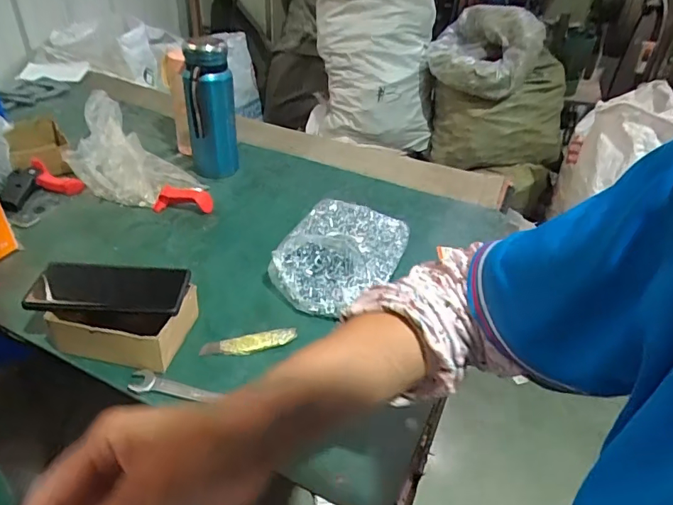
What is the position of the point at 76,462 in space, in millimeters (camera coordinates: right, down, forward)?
(-130, 105, 246)

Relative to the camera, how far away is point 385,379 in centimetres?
32.9

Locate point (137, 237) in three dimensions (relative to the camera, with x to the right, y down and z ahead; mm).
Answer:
(-280, -20, 694)

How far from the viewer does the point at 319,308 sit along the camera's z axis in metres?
0.62

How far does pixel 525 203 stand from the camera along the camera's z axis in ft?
5.32

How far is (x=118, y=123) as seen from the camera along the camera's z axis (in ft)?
2.44

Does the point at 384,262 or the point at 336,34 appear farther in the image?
the point at 336,34

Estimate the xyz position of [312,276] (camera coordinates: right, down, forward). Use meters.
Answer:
(-0.034, 0.033, 0.688)

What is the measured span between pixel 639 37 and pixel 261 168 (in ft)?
3.30

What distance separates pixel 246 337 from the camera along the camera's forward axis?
0.57 metres

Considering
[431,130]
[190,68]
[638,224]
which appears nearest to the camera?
[638,224]

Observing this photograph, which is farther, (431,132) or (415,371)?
(431,132)

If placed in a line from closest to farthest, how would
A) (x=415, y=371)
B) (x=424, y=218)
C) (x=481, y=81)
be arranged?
(x=415, y=371)
(x=424, y=218)
(x=481, y=81)

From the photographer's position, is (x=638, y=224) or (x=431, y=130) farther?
(x=431, y=130)

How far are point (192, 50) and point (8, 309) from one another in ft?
1.28

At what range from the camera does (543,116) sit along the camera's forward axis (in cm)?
140.1

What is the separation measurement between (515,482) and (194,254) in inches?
40.79

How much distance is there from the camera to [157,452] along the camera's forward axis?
23.9 cm

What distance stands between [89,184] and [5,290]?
221mm

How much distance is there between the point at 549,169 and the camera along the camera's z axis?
5.073ft

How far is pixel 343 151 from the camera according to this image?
1.03 meters

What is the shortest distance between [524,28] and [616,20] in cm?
32.2

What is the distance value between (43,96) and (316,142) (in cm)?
50.0
